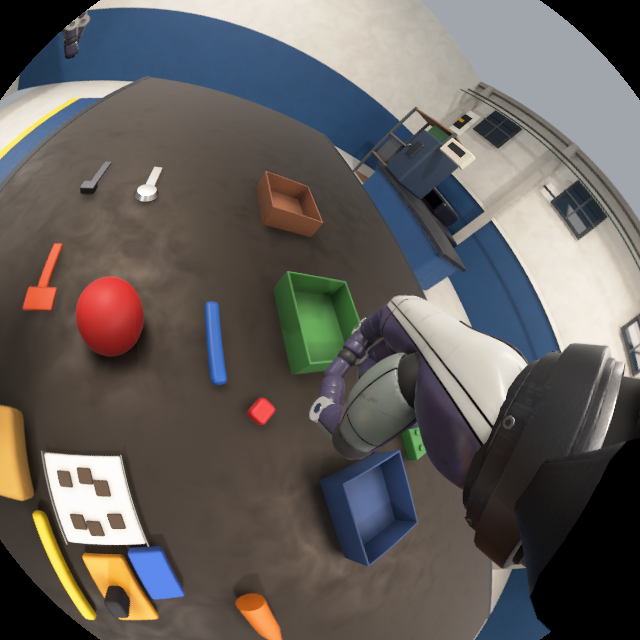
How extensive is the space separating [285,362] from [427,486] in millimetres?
359

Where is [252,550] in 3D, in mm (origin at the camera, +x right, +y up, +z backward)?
(-71, -242, -152)

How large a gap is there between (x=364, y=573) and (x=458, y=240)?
5.187 metres

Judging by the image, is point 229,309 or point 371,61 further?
point 371,61

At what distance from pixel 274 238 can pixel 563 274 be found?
487.7 cm

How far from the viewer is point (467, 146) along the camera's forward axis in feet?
11.989

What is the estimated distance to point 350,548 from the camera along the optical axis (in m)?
0.186

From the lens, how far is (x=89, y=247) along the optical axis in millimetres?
184

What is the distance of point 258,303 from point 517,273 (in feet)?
15.871

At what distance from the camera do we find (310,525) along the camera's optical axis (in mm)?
201

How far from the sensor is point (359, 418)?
8.6 centimetres

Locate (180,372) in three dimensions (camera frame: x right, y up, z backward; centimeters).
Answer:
(-14.6, -5.5, -21.1)

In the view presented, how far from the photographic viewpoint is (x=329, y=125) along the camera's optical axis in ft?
13.410

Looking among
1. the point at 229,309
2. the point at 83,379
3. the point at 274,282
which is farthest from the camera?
the point at 274,282

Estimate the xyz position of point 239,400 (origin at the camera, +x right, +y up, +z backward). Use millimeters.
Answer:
(-88, -88, -236)

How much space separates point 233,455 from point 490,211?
17.242ft

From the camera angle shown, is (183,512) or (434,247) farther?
(434,247)

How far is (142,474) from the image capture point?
13.9 cm

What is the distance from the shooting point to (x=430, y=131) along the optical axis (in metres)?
2.754

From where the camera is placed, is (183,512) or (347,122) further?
(347,122)

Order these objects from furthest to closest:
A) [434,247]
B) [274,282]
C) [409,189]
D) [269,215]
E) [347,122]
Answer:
1. [347,122]
2. [409,189]
3. [434,247]
4. [269,215]
5. [274,282]

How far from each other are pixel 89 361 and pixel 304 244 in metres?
0.395

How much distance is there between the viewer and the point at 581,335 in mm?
2170
